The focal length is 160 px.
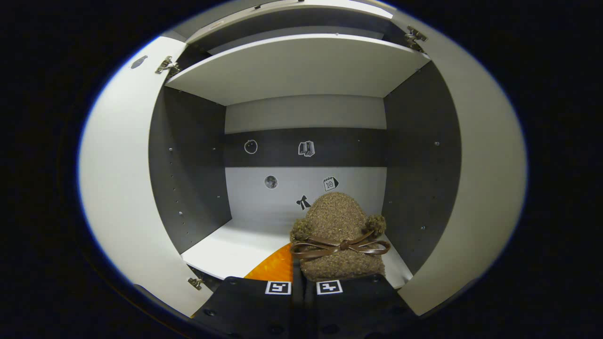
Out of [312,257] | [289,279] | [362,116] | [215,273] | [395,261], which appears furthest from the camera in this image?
[362,116]

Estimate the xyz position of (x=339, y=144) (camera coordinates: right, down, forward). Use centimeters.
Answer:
(9.9, -8.8, 38.7)

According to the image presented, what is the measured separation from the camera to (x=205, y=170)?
13.65 inches

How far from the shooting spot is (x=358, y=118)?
14.51 inches

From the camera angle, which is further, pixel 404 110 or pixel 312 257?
pixel 404 110

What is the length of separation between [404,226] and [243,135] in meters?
0.505

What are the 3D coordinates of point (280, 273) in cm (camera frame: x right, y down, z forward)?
(-1.6, 7.9, 8.2)

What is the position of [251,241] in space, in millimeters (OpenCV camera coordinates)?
(-136, 206, 342)

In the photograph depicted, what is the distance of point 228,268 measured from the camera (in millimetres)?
221

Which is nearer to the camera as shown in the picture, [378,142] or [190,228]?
[190,228]

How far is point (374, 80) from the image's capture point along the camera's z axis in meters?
0.251

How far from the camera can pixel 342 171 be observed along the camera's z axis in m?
0.397

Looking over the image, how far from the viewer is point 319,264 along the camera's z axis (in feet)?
0.295

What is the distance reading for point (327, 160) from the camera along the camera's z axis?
0.398 m

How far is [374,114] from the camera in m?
0.359

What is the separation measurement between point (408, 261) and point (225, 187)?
550mm

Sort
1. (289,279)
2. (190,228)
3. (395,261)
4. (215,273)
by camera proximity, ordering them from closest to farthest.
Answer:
(289,279)
(215,273)
(395,261)
(190,228)

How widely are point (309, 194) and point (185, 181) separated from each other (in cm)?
33.2

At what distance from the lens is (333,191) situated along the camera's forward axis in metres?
0.408

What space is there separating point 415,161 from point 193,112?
20.62 inches

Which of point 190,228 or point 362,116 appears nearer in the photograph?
point 190,228

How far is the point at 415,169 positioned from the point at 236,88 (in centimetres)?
45.8

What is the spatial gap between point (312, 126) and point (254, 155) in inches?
7.51
